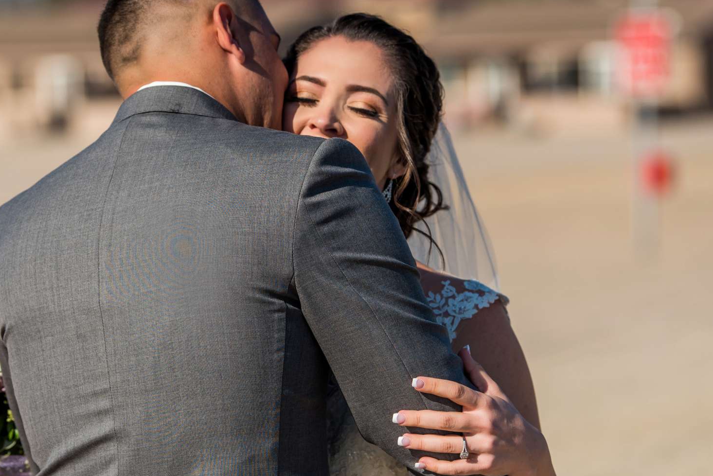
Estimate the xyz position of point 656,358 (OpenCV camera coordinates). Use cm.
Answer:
(253, 102, 1004)

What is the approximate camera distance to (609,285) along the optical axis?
14.0 metres

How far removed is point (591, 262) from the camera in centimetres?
1592

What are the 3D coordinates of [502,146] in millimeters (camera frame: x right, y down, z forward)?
(4614, -2913, 37186)

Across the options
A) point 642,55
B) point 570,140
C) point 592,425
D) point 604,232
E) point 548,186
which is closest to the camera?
point 592,425

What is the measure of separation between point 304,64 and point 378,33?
164 millimetres

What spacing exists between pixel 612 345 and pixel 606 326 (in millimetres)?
898

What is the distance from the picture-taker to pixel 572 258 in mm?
16231

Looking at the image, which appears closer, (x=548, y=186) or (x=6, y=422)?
(x=6, y=422)

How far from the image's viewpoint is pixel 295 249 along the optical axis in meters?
1.65

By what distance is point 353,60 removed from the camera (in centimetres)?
229

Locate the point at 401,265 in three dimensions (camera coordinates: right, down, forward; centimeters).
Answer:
(6, 4, 168)

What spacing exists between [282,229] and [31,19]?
62.1 m

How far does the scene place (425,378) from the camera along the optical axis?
1.72 m

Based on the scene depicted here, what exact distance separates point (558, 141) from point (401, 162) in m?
37.6

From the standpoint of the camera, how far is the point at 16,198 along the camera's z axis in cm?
195

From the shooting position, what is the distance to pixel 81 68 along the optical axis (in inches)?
2053

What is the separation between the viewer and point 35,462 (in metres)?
1.96

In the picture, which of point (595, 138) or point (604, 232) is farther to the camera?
point (595, 138)

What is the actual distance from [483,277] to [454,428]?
132 centimetres

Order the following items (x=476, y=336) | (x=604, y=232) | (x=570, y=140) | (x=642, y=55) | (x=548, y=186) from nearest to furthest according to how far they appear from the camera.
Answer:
(x=476, y=336)
(x=642, y=55)
(x=604, y=232)
(x=548, y=186)
(x=570, y=140)

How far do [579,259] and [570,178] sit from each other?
11.7 metres

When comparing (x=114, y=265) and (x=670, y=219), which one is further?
(x=670, y=219)
